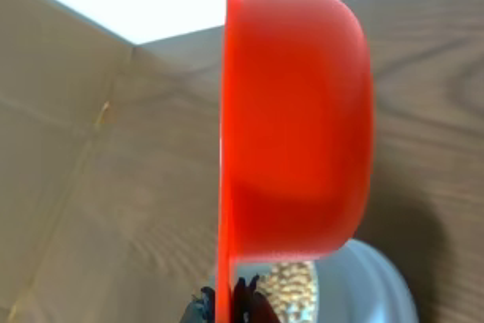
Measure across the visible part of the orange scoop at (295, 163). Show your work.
True span ≈ 2.9 cm
Edges: (222, 161), (371, 166)
Span in pixels = sqrt((371 - 222)^2 + (166 - 161)^2) = 149 px
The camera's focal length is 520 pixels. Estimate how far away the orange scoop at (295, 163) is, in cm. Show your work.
Depth = focal length * true span / span in pixels = 520 * 2.9 / 149 = 10.1 cm
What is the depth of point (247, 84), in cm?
9.3
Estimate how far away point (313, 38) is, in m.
0.097
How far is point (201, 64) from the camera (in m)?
0.775
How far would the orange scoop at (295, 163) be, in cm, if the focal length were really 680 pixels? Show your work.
Depth = focal length * true span / span in pixels = 680 * 2.9 / 149 = 13.2 cm
